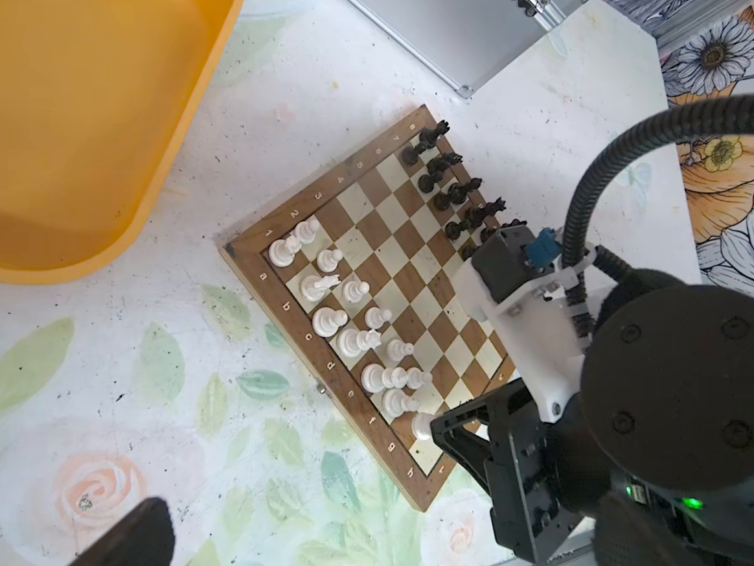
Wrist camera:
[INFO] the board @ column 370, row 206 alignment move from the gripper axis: 10 mm left, 28 mm down
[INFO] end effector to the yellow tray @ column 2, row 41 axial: 231 mm
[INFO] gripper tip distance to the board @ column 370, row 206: 289 mm
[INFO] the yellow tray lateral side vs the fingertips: Left
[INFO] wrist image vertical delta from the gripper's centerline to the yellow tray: 87 mm up
